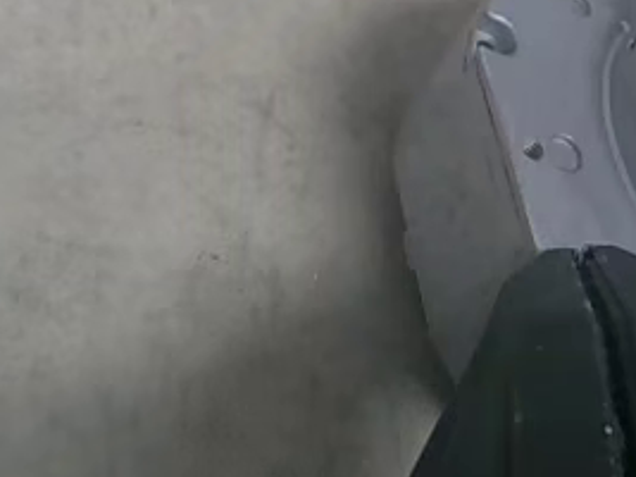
<question>From where this photo was taken, how far away is the spot at 208,189? Report lengths in cm. Answer in a sentence.</question>
<answer>The range from the camera to the spot at 208,189 is 12.3cm.</answer>
<question>Range to the spot at 518,201? Report lengths in cm. Answer in a sentence.</question>
<answer>Relative to the camera, the spot at 518,201 sits at a depth of 10.7cm.</answer>
<question>Between the spot at 465,423 and the spot at 22,1, what's closest to the camera? Answer in a sentence.</question>
<answer>Checking the spot at 465,423 against the spot at 22,1, the one with less depth is the spot at 465,423.</answer>
<question>Distance of the spot at 125,94 relative to the spot at 425,199? Report lengths in cm. Answer in a sentence.</question>
<answer>Measured point to point, the spot at 425,199 and the spot at 125,94 are 4.1cm apart.</answer>
<question>What is the depth value of the spot at 620,454? Report lengths in cm. Answer in a sentence.</question>
<answer>The scene depth at the spot at 620,454 is 6.4cm.</answer>
<question>Find out if the spot at 425,199 is farther than 30cm from the camera</question>
<answer>no</answer>
<question>Can you tell how far the spot at 125,94 is from the camera? Report lengths in cm. Answer in a sentence.</question>
<answer>In this image, the depth of the spot at 125,94 is roughly 12.5cm.</answer>
<question>Distance between the spot at 208,189 and the spot at 22,1 please
Report lengths in cm. Answer in a sentence.</question>
<answer>Between the spot at 208,189 and the spot at 22,1, the distance is 3.4cm.</answer>
